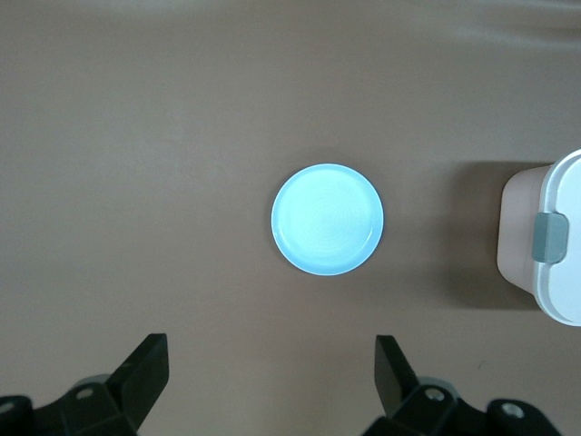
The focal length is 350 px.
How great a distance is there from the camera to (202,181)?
1.952 ft

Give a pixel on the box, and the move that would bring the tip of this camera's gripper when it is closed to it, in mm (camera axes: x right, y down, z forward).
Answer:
(563, 245), offset (359, -31, 286)

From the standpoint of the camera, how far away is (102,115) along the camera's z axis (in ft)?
1.911

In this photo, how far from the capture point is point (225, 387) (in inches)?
24.78

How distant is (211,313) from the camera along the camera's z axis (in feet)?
2.023

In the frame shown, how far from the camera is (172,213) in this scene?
0.599 m

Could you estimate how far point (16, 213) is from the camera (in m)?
0.595

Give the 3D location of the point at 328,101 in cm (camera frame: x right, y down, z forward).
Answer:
(5.8, -20.1, 58.6)

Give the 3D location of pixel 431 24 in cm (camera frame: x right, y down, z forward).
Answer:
(22.8, -32.7, 57.6)

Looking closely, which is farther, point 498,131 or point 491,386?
point 491,386

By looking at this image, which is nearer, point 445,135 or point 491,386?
point 445,135

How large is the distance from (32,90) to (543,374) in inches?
40.10

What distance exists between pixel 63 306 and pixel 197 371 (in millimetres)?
262

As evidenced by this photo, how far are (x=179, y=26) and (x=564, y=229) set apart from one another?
640 millimetres

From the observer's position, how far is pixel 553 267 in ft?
1.494

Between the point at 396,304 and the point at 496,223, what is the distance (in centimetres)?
22.3

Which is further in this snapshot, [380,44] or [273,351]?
[273,351]

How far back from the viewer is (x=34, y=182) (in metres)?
0.591
